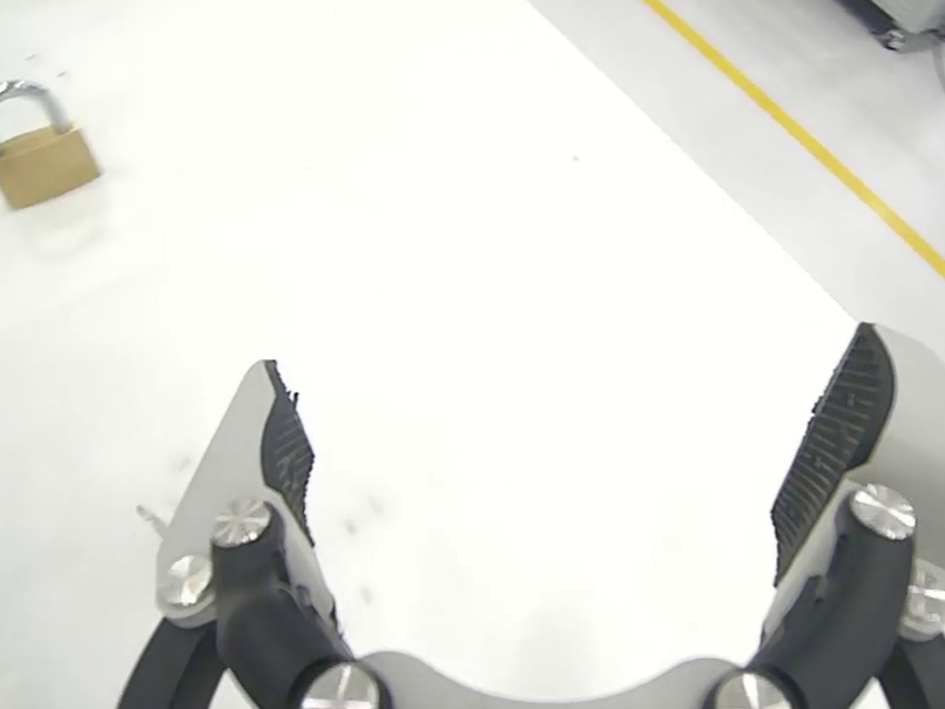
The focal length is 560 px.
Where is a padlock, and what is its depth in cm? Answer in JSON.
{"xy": [36, 166], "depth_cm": 25.4}
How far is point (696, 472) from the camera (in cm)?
30.2
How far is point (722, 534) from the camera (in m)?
0.289
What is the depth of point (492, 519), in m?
0.258
